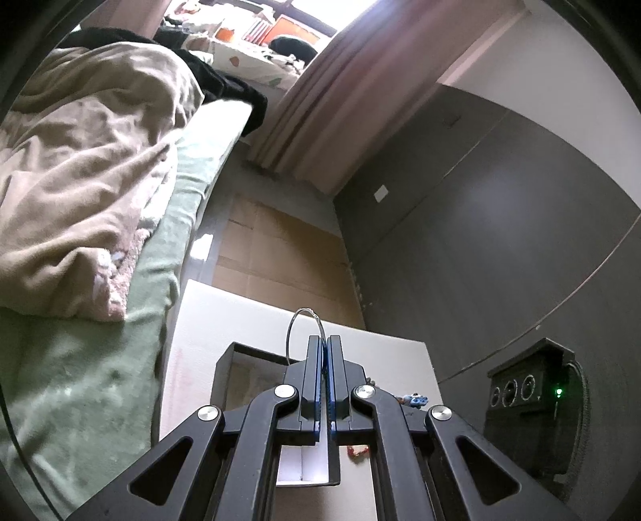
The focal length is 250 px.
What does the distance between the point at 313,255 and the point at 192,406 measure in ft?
3.52

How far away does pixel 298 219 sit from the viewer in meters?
1.34

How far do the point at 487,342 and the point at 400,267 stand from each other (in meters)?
0.51

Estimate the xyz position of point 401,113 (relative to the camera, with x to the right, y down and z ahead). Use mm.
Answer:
(484, -1014, 1214)

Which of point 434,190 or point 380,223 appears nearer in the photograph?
point 434,190

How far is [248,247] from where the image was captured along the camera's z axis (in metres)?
1.00

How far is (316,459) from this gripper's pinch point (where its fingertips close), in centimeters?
14.6

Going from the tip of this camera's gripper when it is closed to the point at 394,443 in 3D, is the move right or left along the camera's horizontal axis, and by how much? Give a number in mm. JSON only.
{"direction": "right", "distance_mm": 20}

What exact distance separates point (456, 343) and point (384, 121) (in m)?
1.29

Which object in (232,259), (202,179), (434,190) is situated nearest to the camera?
(202,179)

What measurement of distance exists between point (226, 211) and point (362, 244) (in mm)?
723

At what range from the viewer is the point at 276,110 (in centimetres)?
111.9

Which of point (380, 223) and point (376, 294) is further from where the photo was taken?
point (380, 223)

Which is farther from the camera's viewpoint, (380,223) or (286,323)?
(380,223)

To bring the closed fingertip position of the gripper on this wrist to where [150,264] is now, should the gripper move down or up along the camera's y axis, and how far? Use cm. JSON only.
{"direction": "up", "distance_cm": 5.1}

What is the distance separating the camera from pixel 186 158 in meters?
0.39

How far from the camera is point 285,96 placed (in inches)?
41.95

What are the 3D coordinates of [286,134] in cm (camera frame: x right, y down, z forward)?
(-20.9, -83.0, 124.3)

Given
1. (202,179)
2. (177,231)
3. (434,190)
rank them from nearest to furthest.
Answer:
(177,231), (202,179), (434,190)

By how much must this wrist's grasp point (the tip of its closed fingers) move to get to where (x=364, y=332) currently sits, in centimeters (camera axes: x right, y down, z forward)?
(6.8, 5.1, 25.5)

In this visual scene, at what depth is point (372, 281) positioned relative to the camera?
1.17 metres

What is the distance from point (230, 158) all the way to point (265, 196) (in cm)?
39.1

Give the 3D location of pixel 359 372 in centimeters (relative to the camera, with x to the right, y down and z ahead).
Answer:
(1.5, 3.8, 9.5)

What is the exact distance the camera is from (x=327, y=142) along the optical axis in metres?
1.35

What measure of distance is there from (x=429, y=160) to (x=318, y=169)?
73.0 centimetres

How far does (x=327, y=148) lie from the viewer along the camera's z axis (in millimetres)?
1389

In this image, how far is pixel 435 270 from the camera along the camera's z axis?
2.905 ft
